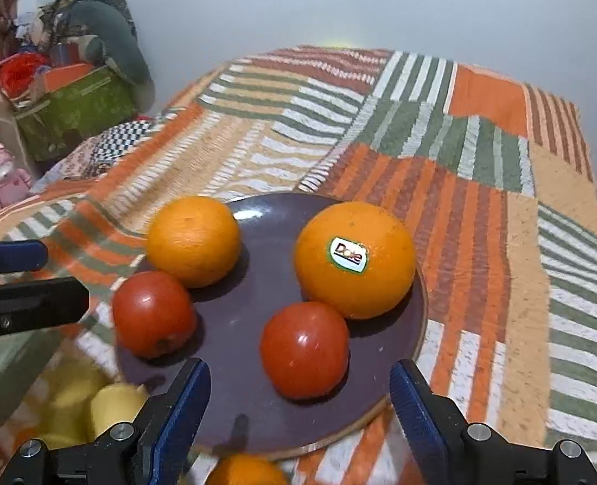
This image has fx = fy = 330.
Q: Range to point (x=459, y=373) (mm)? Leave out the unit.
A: 157
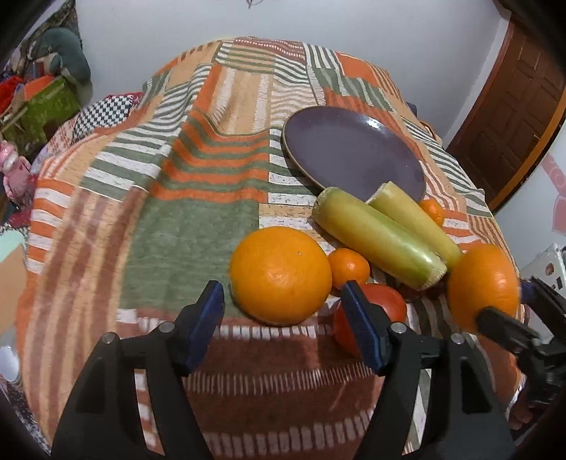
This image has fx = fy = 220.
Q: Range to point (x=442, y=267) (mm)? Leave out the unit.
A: 123
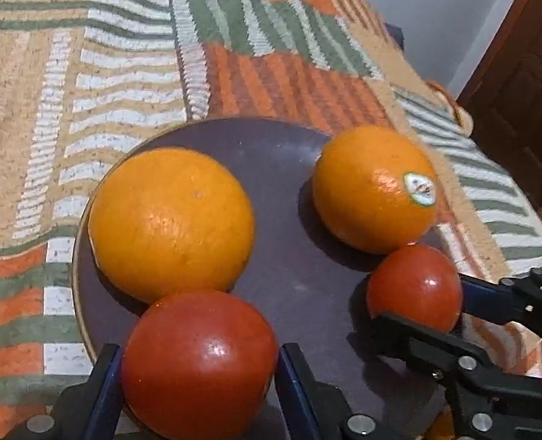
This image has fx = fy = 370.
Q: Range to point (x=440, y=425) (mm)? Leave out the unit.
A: 133
